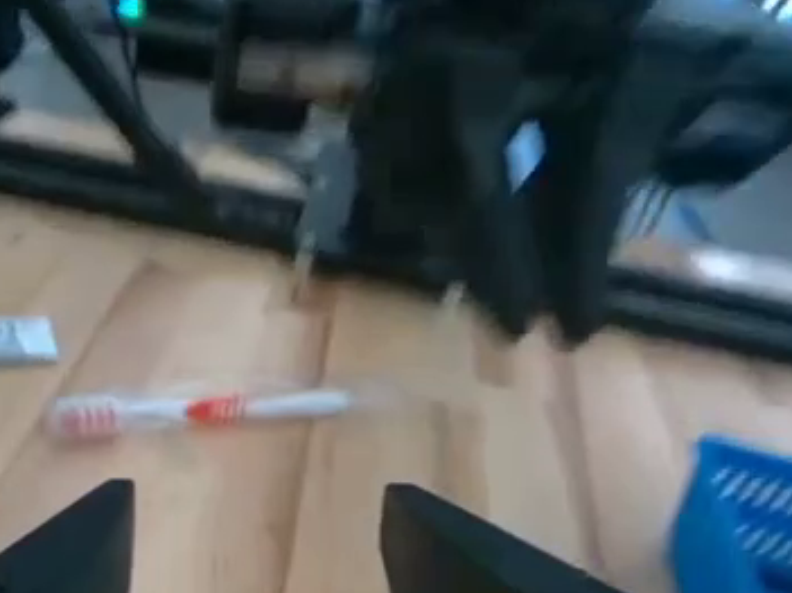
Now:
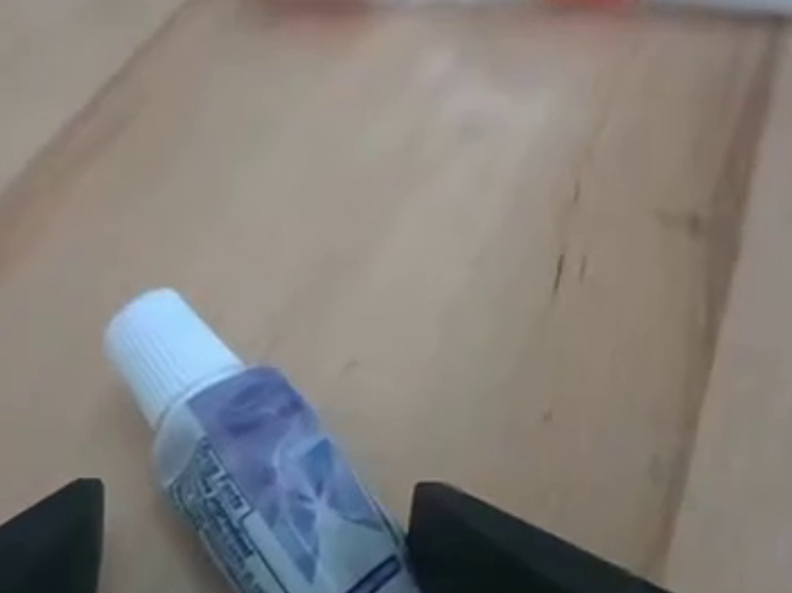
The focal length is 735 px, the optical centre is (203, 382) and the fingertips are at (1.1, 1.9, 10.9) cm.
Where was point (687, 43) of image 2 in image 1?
[269, 438]
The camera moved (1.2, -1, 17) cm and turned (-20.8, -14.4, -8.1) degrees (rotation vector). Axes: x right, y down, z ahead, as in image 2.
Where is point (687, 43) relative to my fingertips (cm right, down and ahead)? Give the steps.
In image 1: (269, 438)
Lens distortion: small
With the camera's turn undone = (269, 438) rotated by (20.8, 14.4, 8.1) degrees = (482, 184)
Shift in x = 482 - 687 = -205 px
Pixels from centre = 482 - 203 = 279 px
Depth = (focal length × move right - pixels from centre × move ahead) / shift = (735 × 1.2 - 279 × 17) / (-205) = (882 - 4743) / (-205) = -3861 / (-205) = 18.8 cm
Right of the camera ≈ 12.5 cm
Down from the camera ≈ -8.8 cm
Offset = (right, down, depth) - fingertips = (12.5, -8.8, 18.8) - (1.1, 1.9, 10.9) = (11.4, -10.7, 7.9) cm
Between the fingers? no
